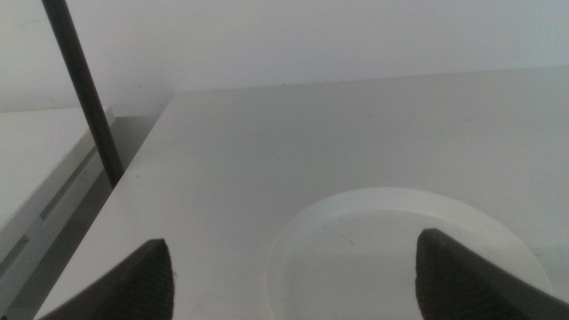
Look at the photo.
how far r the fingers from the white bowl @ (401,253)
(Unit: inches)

The fingertips are 8.3 inches from the white bowl @ (401,253).

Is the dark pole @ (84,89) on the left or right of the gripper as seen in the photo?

Easy: left.

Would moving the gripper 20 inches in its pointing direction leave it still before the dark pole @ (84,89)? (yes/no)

no

